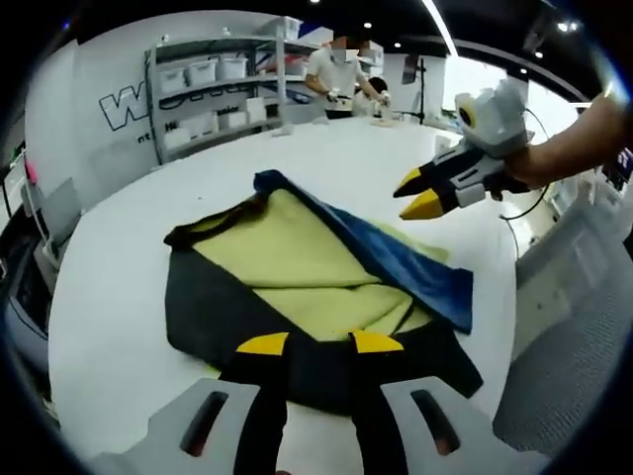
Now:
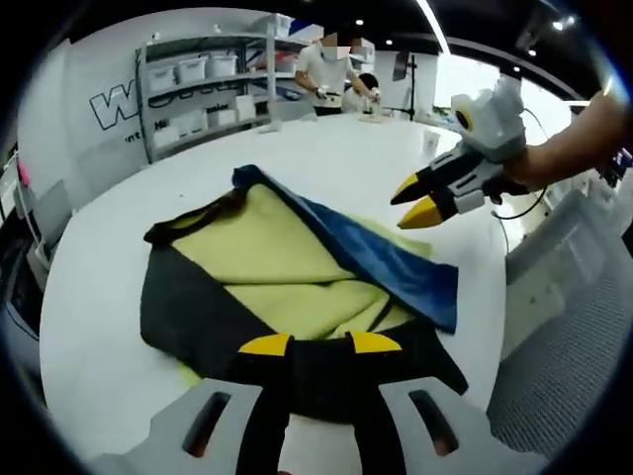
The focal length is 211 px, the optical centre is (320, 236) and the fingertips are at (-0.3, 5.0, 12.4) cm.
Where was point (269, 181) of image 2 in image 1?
[292, 187]
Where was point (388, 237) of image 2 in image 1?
[407, 244]
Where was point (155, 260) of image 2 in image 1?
[177, 263]
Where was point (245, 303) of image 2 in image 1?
[275, 306]
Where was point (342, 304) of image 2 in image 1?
[368, 307]
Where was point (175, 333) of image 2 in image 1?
[201, 336]
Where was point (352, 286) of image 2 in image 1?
[378, 290]
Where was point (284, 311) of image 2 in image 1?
[314, 314]
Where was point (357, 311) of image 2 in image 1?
[381, 314]
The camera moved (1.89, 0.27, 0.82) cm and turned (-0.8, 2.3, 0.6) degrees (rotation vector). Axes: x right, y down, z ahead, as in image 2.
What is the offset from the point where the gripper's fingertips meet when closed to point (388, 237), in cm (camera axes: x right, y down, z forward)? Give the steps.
In image 1: (407, 244)
Lens distortion: small
With the camera's turn undone = (407, 244) rotated by (0.8, -2.3, -0.6) degrees = (397, 240)
Parallax in x = 397 − 388 = 9 px, too small to triangulate
Depth by eye ≈ 25.7 cm
Right of the camera ≈ 8.6 cm
Down from the camera ≈ 0.1 cm
Offset = (right, down, depth) − fingertips = (8.6, 0.1, 25.7) − (-0.3, 5.0, 12.4) = (8.9, -4.9, 13.3) cm
Between the fingers? no
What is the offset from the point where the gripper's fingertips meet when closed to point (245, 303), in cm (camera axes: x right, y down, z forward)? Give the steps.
In image 1: (275, 306)
Lens distortion: too large to triangulate
Depth by eye ≈ 17.4 cm
Right of the camera ≈ -6.7 cm
Down from the camera ≈ 6.0 cm
Offset = (right, down, depth) − fingertips = (-6.7, 6.0, 17.4) − (-0.3, 5.0, 12.4) = (-6.4, 1.0, 5.0) cm
Between the fingers? no
